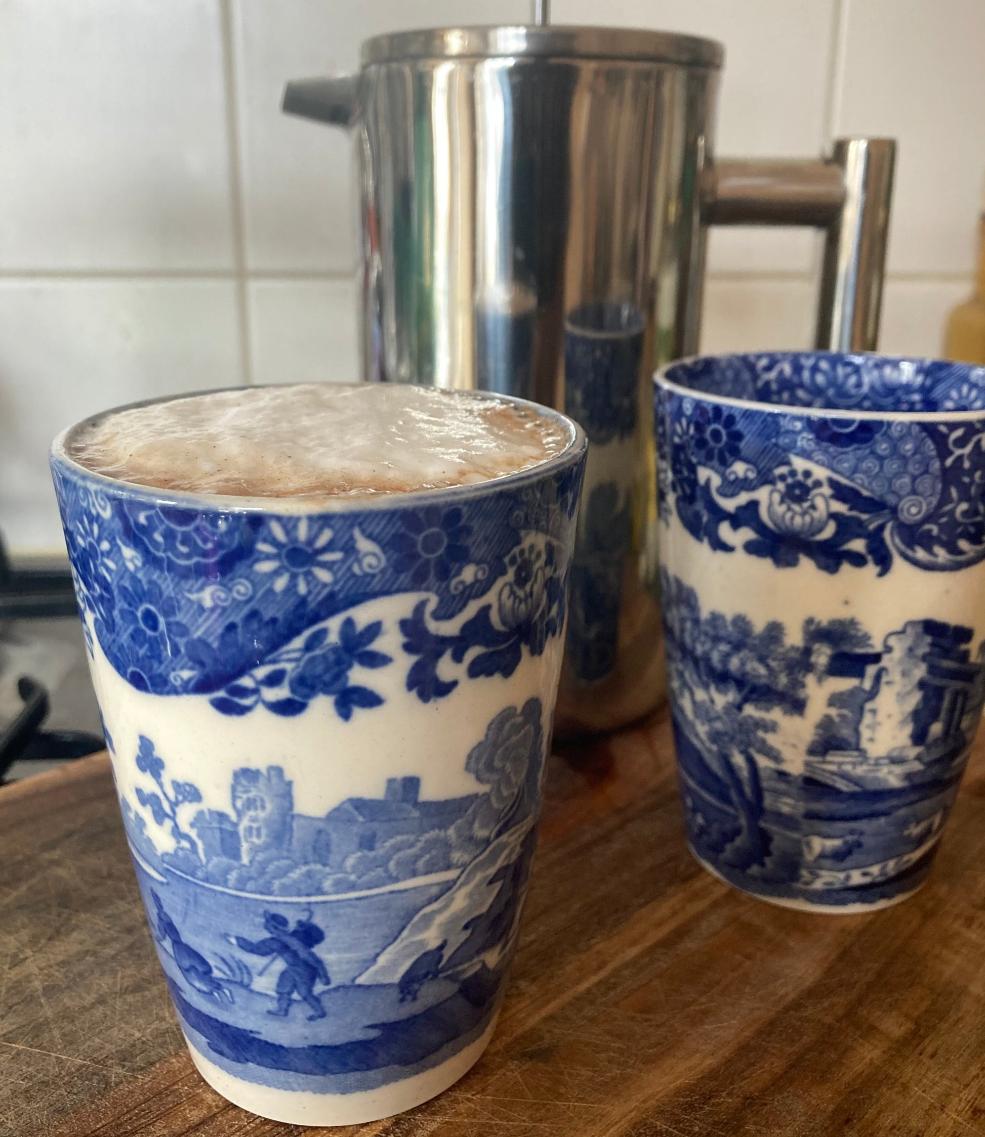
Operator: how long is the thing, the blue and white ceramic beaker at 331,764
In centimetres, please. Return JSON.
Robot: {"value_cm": 11.1}
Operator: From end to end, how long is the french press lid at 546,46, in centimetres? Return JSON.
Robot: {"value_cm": 9.1}
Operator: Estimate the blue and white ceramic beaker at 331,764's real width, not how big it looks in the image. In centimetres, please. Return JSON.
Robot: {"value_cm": 7.7}
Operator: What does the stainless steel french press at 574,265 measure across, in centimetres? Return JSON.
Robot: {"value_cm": 18.3}
